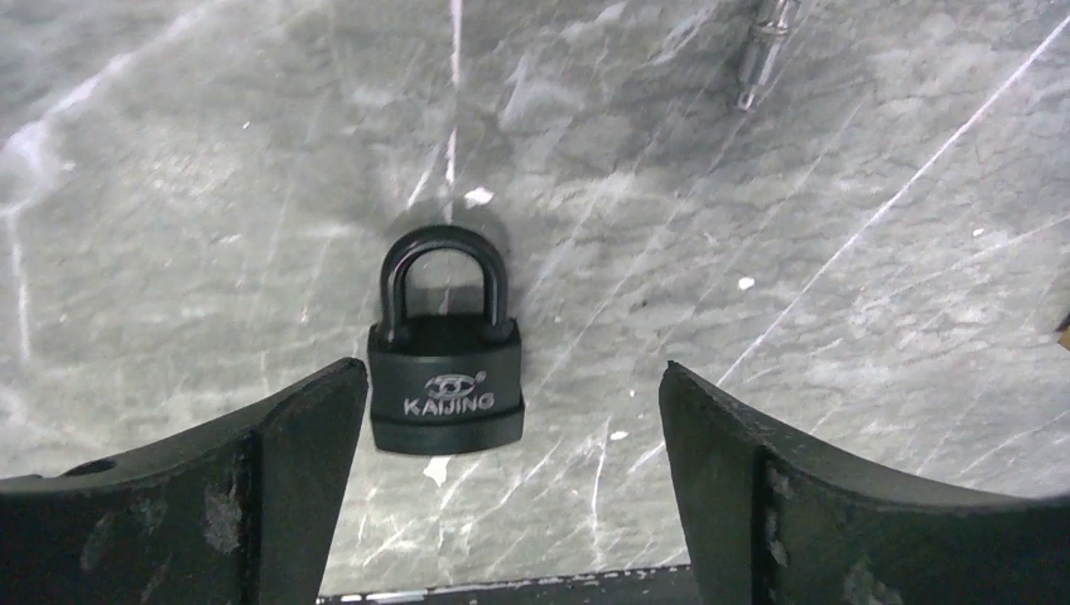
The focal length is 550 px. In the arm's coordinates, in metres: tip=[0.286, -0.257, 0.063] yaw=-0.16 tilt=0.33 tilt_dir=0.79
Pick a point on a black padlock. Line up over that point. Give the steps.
Black padlock: pixel (443, 358)
Spot straight below the gripper: (491, 284)
Offset right in the picture ≈ -0.018 m
Offset up in the picture ≈ -0.019 m
Picture right, in the arm's axes = (cos(yaw), sin(yaw)) = (cos(-0.16), sin(-0.16)) = (0.987, -0.159)
Picture up, in the arm's axes = (-sin(yaw), cos(yaw)) = (0.159, 0.987)
Move = offset right × picture right + offset up × picture up = -0.018 × (0.987, -0.159) + (-0.019) × (0.159, 0.987) = (-0.021, -0.016) m
Goal = tip + move = (0.286, -0.257) + (-0.021, -0.016) = (0.265, -0.273) m
Distance to move = √((-0.021)² + (-0.016)²) = 0.026 m
Lined up before the move (within 0.02 m)? 0.026 ≥ 0.02, so no
